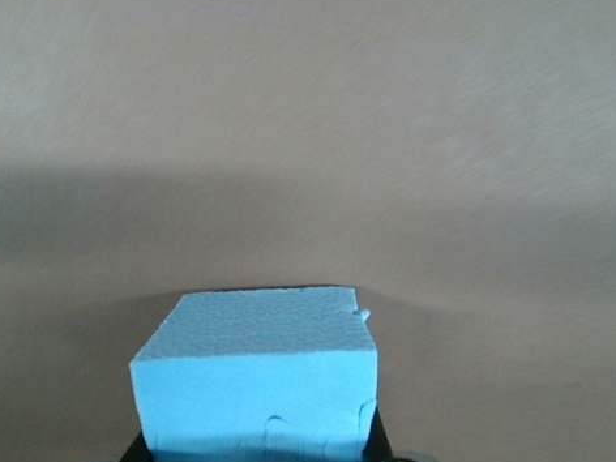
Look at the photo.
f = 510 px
Prompt: Guess how far the blue block seen at [256, 413] is from the lens. Measure in inches. Answer in a sentence.
Response: Its depth is about 4.9 inches.

Prompt: hey which is further back, the spot at [145, 397] or the spot at [479, 166]
Answer in a sentence.
Response: The farther one is the spot at [479, 166].

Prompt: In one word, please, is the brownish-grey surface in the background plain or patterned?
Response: Plain

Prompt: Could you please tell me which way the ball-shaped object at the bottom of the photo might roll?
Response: It's block-shaped, not a ball.

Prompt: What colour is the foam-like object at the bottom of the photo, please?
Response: The foam-like object is light blue.

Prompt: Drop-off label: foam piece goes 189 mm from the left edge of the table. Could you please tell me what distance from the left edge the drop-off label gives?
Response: 189 mm

